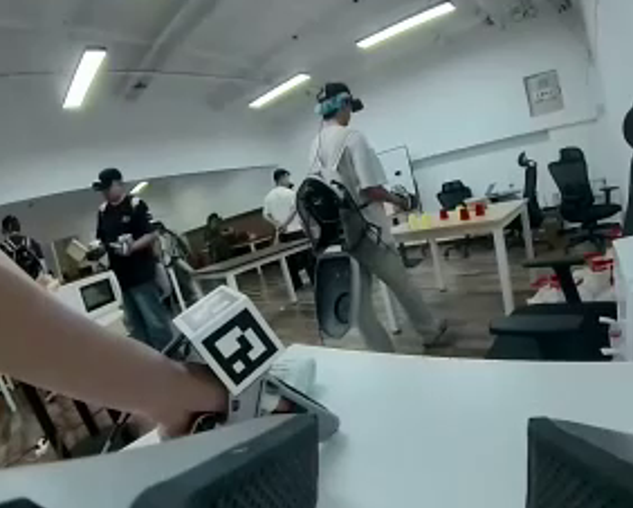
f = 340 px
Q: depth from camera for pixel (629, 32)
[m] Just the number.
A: 0.985
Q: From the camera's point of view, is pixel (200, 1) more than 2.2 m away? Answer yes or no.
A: Yes
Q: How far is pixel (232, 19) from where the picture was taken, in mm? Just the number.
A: 3846
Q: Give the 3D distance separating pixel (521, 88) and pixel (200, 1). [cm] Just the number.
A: 422.8
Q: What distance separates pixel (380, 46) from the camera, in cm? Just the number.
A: 476.3
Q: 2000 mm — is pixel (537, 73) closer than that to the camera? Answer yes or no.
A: No
